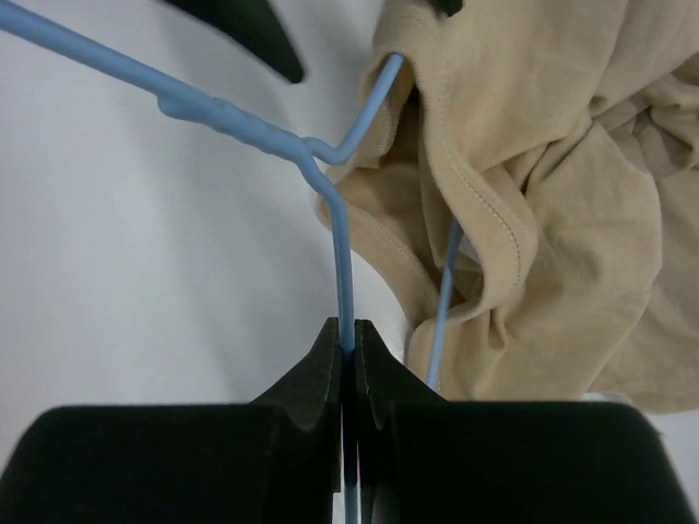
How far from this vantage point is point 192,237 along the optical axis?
0.825 feet

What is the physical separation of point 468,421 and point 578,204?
0.18m

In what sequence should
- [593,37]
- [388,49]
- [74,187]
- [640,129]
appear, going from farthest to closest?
[74,187]
[640,129]
[593,37]
[388,49]

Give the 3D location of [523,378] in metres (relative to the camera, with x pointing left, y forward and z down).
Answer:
(-0.085, 0.219, 0.057)

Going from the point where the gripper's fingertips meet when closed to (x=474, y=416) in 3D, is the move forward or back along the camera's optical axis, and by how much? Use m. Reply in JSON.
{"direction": "back", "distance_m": 0.116}

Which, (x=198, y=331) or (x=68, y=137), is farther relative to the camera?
(x=68, y=137)

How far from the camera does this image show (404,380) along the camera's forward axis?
0.299 feet

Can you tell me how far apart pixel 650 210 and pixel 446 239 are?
0.09 m

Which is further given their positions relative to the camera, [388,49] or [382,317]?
[382,317]

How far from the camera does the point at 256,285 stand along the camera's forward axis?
24.5cm

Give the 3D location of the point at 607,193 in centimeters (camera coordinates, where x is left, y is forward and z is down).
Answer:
(-10.5, 17.8, -3.1)

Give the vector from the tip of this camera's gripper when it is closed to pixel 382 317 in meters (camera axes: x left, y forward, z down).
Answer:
(-0.017, 0.090, 0.006)

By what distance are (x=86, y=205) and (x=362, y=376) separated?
240mm

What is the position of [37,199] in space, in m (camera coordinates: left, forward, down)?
(0.195, 0.258, -0.041)

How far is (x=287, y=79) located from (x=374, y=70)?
0.133ft

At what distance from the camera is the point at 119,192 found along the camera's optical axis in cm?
25.8

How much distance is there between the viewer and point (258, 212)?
0.832ft

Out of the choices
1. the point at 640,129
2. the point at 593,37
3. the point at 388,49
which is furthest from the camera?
the point at 640,129

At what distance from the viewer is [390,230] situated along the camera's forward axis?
0.25 m

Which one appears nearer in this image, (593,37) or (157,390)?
(593,37)

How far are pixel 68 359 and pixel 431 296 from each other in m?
0.21

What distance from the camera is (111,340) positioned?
0.24 m

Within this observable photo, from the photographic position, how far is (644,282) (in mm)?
189

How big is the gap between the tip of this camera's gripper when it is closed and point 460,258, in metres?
0.09

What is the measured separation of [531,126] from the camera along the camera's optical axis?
0.18 meters

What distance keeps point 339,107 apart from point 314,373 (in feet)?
0.69

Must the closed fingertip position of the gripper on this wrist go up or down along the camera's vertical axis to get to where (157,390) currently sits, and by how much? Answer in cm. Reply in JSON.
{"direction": "down", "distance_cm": 4.6}
